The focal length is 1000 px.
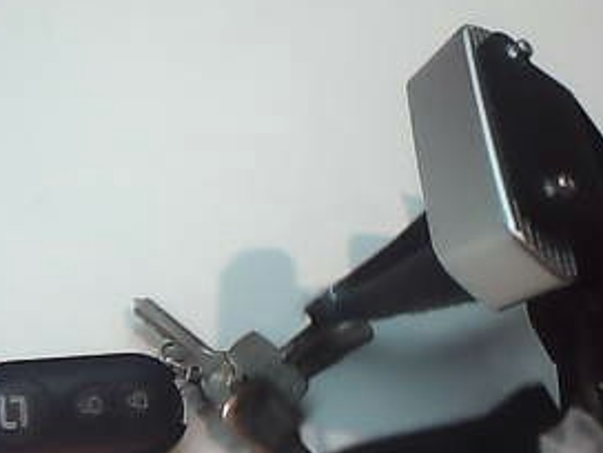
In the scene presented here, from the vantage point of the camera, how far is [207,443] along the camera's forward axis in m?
0.319

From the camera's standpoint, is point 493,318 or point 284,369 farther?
point 493,318

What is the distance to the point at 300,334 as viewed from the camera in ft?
1.080

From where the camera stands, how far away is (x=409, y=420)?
34.9cm

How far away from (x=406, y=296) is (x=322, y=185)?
112 millimetres

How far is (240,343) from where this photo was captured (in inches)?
13.05

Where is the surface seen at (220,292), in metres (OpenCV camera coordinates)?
(-0.028, 0.023, 0.354)

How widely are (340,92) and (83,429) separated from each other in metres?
0.201

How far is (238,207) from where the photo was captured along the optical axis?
379 mm

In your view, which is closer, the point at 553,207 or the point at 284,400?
the point at 553,207

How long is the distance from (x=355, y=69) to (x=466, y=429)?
194mm

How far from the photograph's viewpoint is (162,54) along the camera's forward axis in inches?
16.34

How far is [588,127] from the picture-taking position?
0.258m

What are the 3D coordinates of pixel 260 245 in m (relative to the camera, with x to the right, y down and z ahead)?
(-0.015, 0.007, 0.372)

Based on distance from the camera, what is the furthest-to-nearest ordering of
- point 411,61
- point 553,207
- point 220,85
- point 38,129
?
point 411,61 > point 220,85 > point 38,129 > point 553,207

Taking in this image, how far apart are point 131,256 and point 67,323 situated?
0.116ft

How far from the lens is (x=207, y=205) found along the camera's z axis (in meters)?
0.375

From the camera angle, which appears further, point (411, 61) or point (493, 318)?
point (411, 61)

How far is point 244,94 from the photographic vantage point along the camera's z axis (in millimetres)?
417

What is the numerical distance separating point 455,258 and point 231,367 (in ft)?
0.369

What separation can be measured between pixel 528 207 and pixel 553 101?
3.8 cm

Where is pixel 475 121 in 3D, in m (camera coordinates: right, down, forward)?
(0.039, -0.024, 0.227)

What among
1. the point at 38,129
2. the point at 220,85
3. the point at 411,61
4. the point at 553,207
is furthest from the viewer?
the point at 411,61
